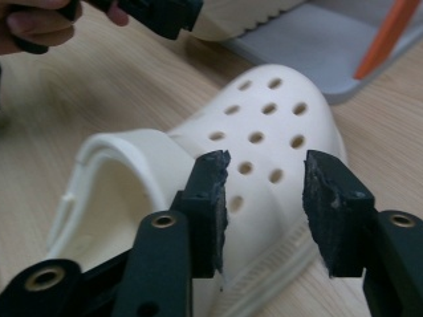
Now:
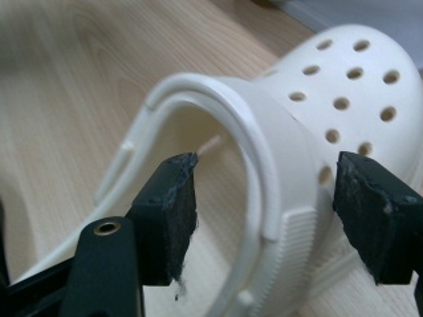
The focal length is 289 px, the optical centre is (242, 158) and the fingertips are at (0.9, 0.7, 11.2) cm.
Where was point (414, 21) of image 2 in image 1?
[339, 49]
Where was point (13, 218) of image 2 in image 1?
out of view
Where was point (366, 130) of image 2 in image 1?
[277, 158]
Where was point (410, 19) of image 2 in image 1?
[334, 46]
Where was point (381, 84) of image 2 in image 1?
[291, 115]
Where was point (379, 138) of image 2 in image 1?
[289, 164]
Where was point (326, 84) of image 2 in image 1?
[244, 121]
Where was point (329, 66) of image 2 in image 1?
[248, 105]
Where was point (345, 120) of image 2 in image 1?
[259, 151]
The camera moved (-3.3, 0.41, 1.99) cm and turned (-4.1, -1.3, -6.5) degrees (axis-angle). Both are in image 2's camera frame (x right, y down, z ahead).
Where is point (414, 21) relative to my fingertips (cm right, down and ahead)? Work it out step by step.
Same point in image 1: (339, 49)
Lens distortion: small
Without the rotation = (339, 49) rotated by (4.1, 1.3, 6.5) degrees = (363, 36)
Shift in x = 363 - 414 = -51 px
Pixels from centre = 363 - 242 = 121 px
Depth = (focal length * move right - pixels from centre * move ahead) / shift = (289 * (-3.3) - 121 * 1.99) / (-51) = (-953.7 - 240.79) / (-51) = -1194.49 / (-51) = 23.4 cm
Right of the camera ~ 14.1 cm
Down from the camera ~ -11.3 cm
From the fingertips = (right, down, depth) - fingertips = (14.1, -11.3, 23.4) - (0.9, 0.7, 11.2) = (13.2, -12.0, 12.2) cm
If I closed now, would that point be between the fingertips? no
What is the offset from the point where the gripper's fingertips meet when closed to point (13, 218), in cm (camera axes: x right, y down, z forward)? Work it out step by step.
Same point in image 1: out of view, so can't triangulate
Estimated depth ~ 20.5 cm
Right of the camera ~ -16.4 cm
Down from the camera ~ 4.3 cm
From the fingertips = (right, down, depth) - fingertips = (-16.4, 4.3, 20.5) - (0.9, 0.7, 11.2) = (-17.3, 3.6, 9.3) cm
If I closed now, would that point be between the fingertips? no
